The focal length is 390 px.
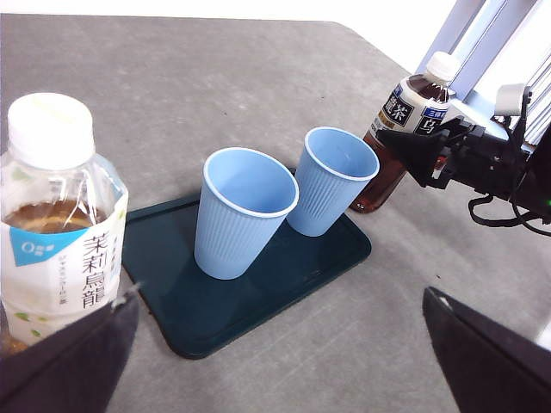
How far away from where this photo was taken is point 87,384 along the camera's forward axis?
0.096 m

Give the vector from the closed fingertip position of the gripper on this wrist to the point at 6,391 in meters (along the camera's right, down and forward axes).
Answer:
(-0.052, 0.005, -0.051)

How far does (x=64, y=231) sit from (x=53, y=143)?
0.128 ft

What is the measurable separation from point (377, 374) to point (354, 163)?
0.219 meters

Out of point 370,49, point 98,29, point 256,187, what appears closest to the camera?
point 256,187

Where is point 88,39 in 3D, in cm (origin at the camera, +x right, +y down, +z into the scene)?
(-29.7, -25.7, 60.0)

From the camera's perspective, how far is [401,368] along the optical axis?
1.255 ft

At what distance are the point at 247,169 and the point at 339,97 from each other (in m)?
0.454

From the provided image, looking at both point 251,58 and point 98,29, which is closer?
point 98,29

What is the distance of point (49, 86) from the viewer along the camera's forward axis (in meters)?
0.494

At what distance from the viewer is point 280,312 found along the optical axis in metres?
0.378

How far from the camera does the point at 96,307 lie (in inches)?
8.62

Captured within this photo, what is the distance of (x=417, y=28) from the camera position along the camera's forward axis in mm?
1425

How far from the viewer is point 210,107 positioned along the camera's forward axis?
585 millimetres

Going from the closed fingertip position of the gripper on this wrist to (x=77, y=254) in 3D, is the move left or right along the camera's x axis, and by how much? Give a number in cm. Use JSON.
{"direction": "left", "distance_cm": 9.4}

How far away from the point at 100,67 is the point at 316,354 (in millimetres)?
485

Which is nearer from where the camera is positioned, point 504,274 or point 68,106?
point 68,106

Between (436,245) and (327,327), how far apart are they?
23.4 cm

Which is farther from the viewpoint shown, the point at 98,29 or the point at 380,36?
the point at 380,36

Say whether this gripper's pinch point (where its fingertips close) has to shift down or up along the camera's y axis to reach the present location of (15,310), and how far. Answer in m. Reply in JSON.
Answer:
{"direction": "down", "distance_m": 0.023}

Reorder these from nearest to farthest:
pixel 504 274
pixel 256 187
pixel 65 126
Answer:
pixel 65 126 → pixel 256 187 → pixel 504 274

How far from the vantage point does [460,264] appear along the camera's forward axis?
0.526m

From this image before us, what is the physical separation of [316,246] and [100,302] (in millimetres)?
275

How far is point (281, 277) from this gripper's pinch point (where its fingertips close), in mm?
287

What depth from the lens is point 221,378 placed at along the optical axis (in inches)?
12.56

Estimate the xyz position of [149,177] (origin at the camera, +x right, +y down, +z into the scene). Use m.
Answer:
(-0.151, -0.034, 0.445)

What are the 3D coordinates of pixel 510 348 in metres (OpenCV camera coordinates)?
(0.048, 0.030, 0.083)
